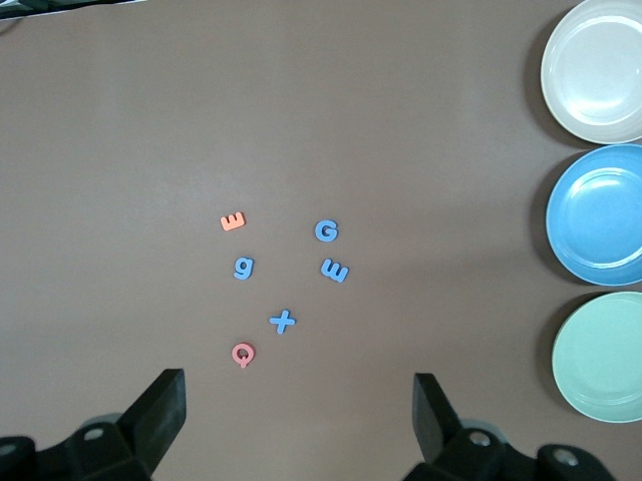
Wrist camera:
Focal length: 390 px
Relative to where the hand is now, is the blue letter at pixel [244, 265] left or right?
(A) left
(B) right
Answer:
A
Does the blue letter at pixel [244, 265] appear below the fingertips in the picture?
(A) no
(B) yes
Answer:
A
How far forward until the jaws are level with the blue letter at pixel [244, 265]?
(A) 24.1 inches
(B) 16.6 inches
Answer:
B
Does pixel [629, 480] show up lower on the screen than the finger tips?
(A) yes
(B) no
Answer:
A
